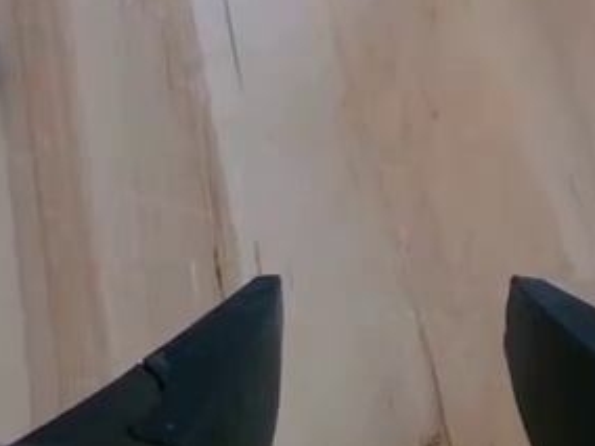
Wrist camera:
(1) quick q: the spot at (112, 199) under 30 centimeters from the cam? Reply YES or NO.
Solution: YES
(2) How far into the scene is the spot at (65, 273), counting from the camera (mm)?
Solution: Approximately 216 millimeters
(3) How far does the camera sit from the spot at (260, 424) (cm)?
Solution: Approximately 9.0 centimeters
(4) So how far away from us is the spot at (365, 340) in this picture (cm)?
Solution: Approximately 18.9 centimeters
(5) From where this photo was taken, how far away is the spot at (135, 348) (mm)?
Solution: Approximately 204 millimeters
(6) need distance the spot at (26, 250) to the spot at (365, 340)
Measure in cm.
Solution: Approximately 11.2 centimeters
